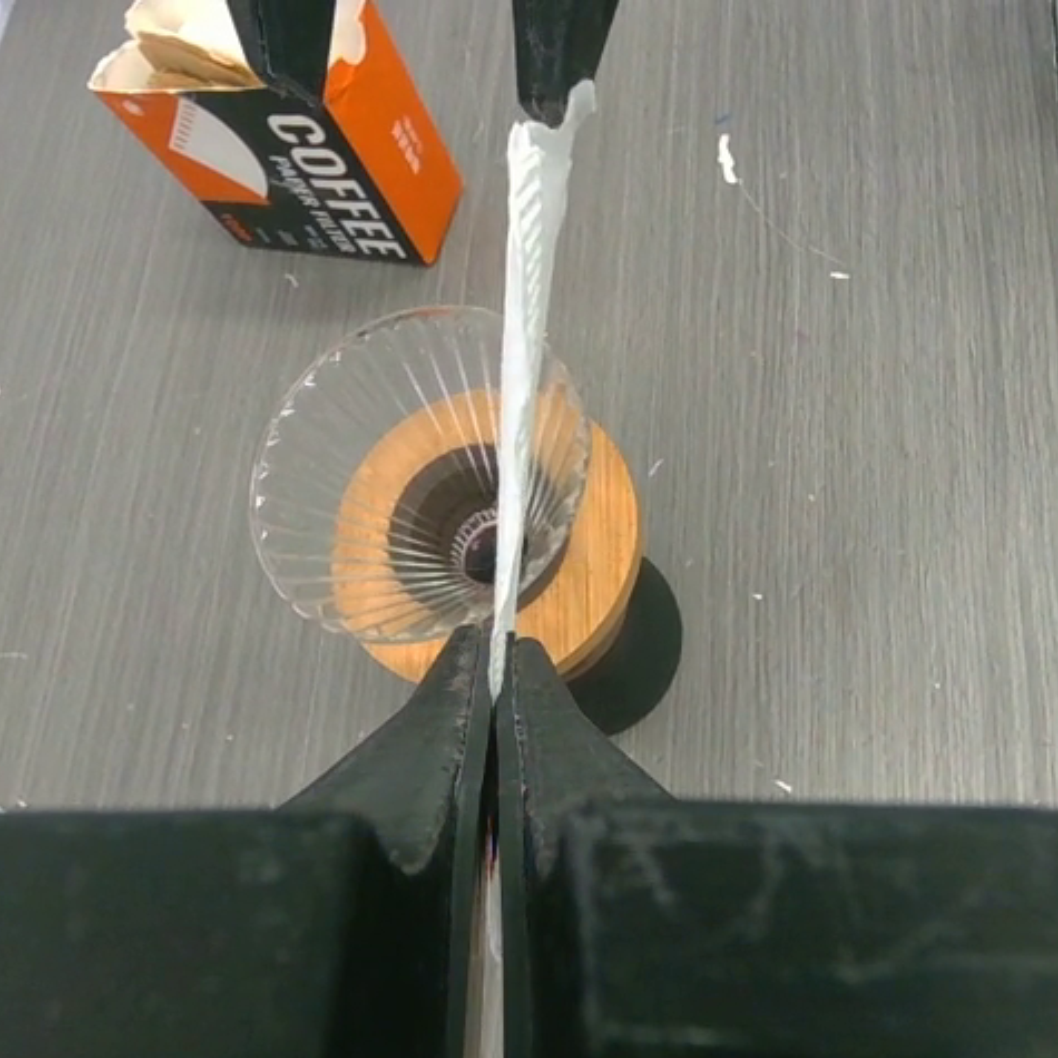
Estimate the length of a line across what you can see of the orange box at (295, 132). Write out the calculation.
Actual size ≈ 15.4 cm
Endpoints: (132, 132), (437, 132)
Apparent size = 437 − 132 = 305 px
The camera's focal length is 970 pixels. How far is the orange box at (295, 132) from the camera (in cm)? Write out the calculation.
Distance from the camera = focal length × actual size / apparent size = 970 × 15.4 / 305 = 49.0 cm
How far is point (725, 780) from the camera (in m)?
0.389
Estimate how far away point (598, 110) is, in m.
0.523
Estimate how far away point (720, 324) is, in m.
0.458
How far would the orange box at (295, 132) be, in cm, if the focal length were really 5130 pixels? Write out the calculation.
Distance from the camera = focal length × actual size / apparent size = 5130 × 15.4 / 305 = 259.0 cm
